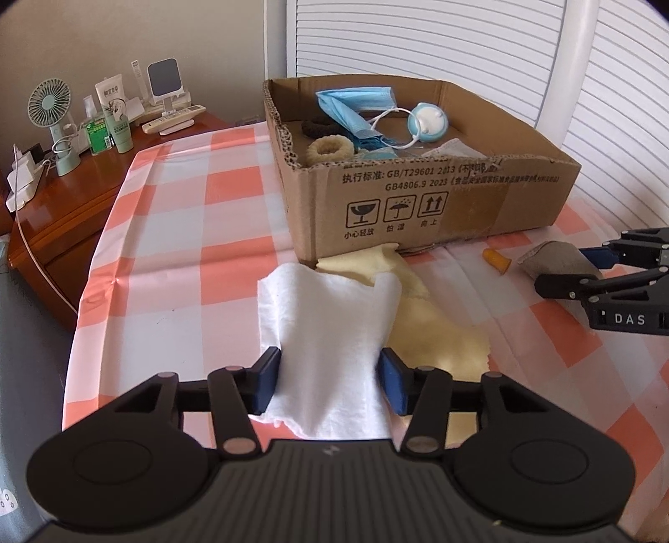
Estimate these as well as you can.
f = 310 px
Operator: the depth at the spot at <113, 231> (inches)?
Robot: about 9.2 inches
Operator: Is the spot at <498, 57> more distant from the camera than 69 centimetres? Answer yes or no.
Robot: no
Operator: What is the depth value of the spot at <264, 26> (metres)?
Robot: about 0.680 metres
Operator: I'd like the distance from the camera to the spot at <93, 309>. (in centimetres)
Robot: about 17.9 centimetres
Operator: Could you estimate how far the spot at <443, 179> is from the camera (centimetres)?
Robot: about 17.6 centimetres
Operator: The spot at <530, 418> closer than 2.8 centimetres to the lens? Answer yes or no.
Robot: no
